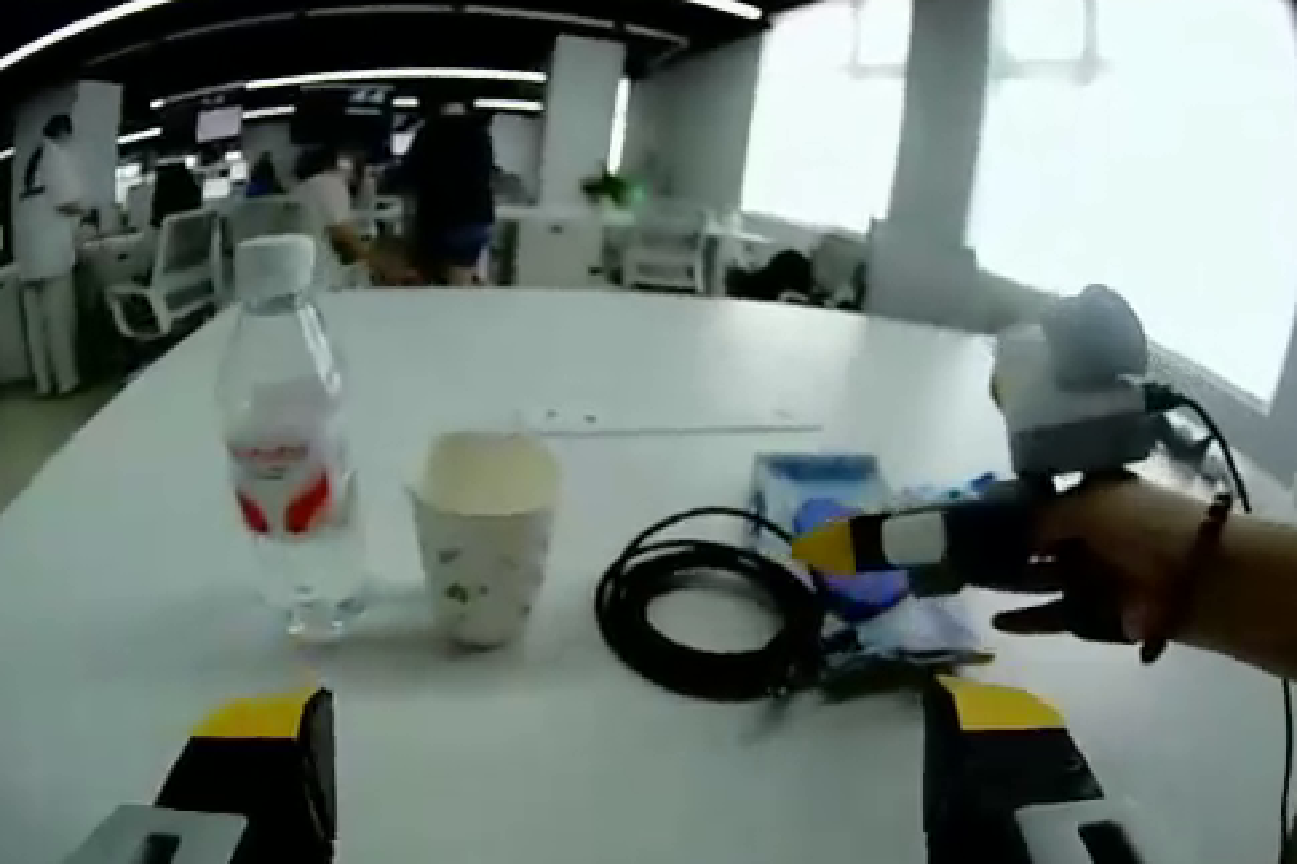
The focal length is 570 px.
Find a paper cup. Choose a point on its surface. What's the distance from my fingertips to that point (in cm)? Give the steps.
Where the fingertips would meet: at (602, 670), depth ≈ 12.4 cm
Paper cup: at (488, 490), depth ≈ 25.8 cm
Ahead = object depth − fingertip depth = 25.8 − 12.4 = 13.4 cm
Right of the fingertips ≈ -5.5 cm
Down from the fingertips ≈ -3.2 cm
Straight-line distance = √(ahead² + right² + down²) = √(13.4² + (-5.5)² + (-3.2)²) = 14.8 cm
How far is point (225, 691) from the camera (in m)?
0.19
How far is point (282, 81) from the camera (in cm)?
397.1
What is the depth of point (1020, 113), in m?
1.78
